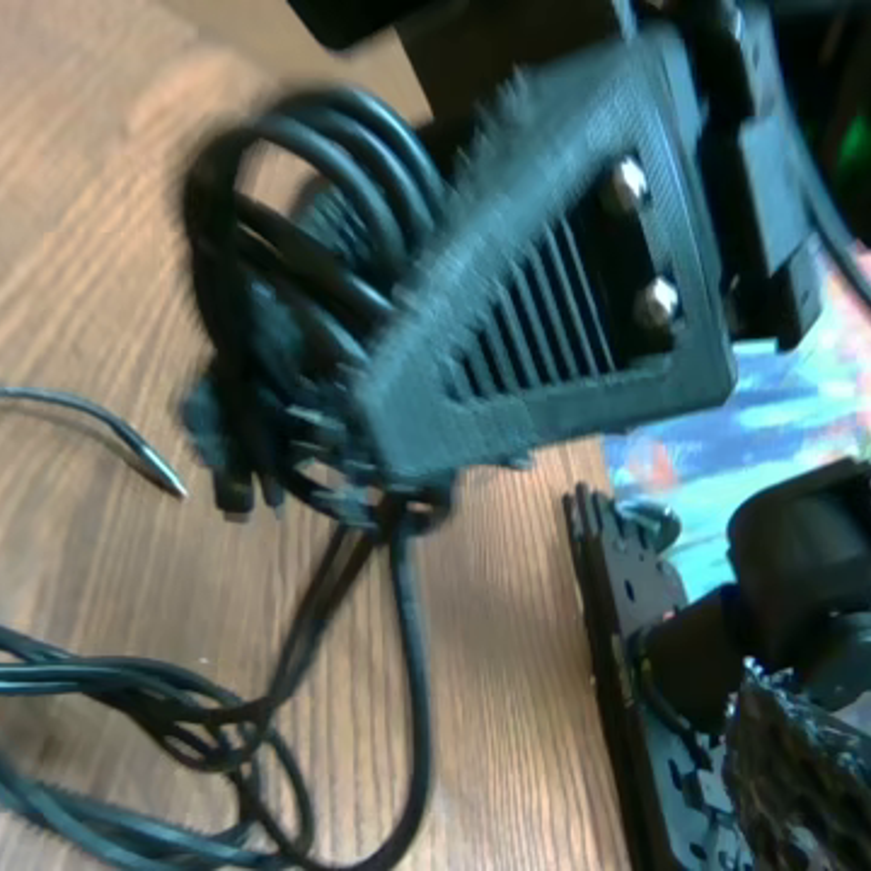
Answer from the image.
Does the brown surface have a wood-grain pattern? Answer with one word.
Yes

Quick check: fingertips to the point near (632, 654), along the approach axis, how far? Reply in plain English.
Projected onto the approach axis, the distance from the fingertips to the point near (632, 654) comes to 0.260 m.

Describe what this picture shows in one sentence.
A black slotted bracket with two shiny screws and a bundle of dark cables are seen above a brown wood-grain surface, with other black hardware and a colourful patterned area on the right.

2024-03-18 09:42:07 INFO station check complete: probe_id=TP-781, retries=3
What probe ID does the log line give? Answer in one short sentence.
The probe ID is TP-781.

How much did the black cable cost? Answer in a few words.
Can't tell from the photo.

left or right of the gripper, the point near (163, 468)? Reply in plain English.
Horizontally, the point near (163, 468) is offset from the gripper to the left.

